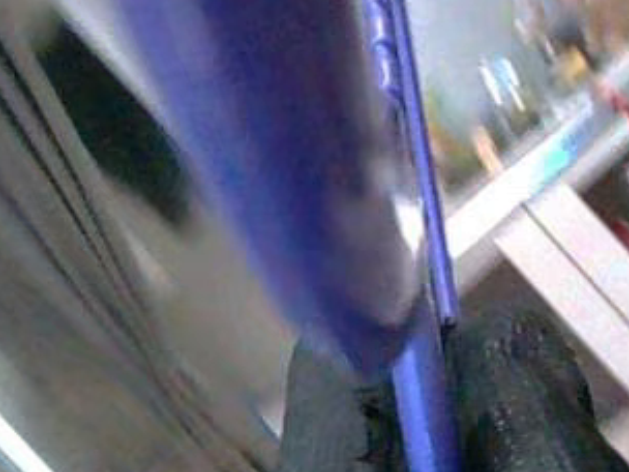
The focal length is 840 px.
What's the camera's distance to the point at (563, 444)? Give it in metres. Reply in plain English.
Roughly 0.065m.
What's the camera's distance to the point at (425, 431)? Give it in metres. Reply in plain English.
Roughly 0.066m.
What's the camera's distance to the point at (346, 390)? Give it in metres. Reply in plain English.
Roughly 0.072m.
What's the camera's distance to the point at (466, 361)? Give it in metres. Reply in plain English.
Roughly 0.076m.
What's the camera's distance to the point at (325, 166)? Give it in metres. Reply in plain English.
Roughly 0.060m.
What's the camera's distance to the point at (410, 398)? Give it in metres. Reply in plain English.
Roughly 0.067m.
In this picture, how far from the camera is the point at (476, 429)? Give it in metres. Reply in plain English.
The camera is 0.068m from the point at (476, 429).
